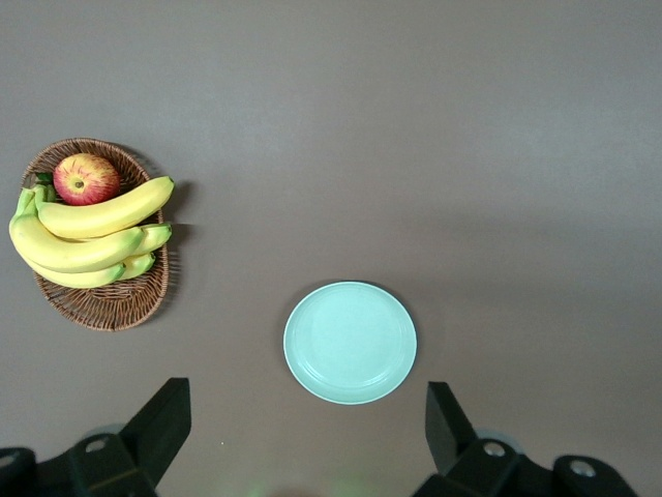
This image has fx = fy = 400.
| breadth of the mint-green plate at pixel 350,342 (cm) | 20.2 |
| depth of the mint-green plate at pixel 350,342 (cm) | 62.1 |
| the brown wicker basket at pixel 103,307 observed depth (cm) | 61.3 |
